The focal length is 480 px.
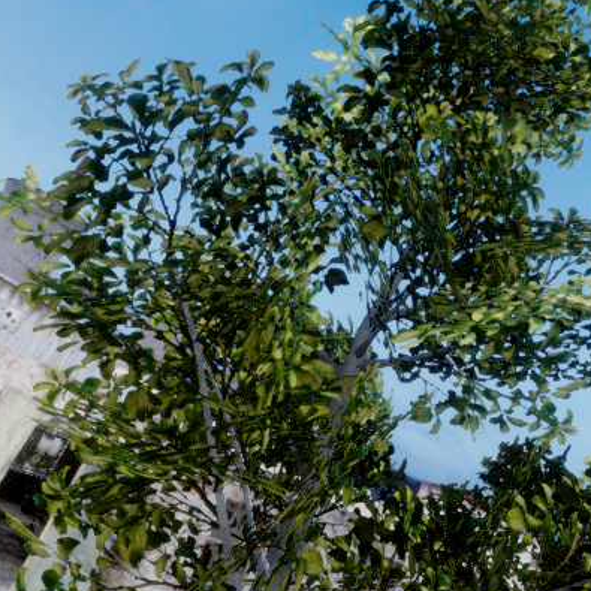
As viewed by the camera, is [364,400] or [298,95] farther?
[364,400]

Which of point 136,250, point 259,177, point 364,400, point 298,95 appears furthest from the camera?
point 364,400

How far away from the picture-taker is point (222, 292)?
2.44 meters

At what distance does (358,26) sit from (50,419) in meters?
30.4

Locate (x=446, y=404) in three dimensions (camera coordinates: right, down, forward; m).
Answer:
(1.55, 1.11, 4.90)

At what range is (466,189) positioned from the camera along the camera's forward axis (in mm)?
4011

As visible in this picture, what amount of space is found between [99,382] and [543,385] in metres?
3.86

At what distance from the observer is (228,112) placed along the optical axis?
2266 millimetres

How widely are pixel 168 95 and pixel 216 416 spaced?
8.20 ft

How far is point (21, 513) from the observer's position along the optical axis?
1714 cm

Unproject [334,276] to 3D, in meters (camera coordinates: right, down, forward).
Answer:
(0.43, -0.22, 5.21)

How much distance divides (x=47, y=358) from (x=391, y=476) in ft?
37.0

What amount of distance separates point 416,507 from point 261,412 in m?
1.90

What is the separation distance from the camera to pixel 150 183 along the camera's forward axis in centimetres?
230

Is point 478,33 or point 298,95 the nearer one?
point 478,33

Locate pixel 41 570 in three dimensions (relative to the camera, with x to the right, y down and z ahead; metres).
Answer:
(-5.01, 5.42, 9.48)

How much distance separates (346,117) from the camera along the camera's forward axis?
5666 mm

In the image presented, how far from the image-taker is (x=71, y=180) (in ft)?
9.59

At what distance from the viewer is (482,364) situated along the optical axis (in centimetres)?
457

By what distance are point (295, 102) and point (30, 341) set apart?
497 inches

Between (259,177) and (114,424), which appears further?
(259,177)

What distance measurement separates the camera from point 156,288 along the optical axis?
346cm

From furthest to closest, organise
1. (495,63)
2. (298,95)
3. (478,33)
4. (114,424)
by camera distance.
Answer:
(298,95) > (495,63) > (478,33) > (114,424)
